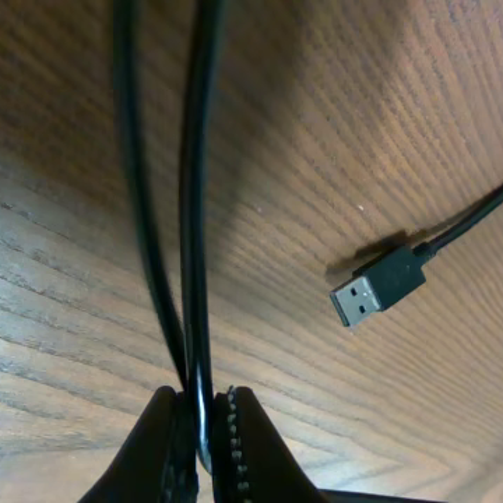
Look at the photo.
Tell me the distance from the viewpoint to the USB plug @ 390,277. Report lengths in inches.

about 5.8 inches

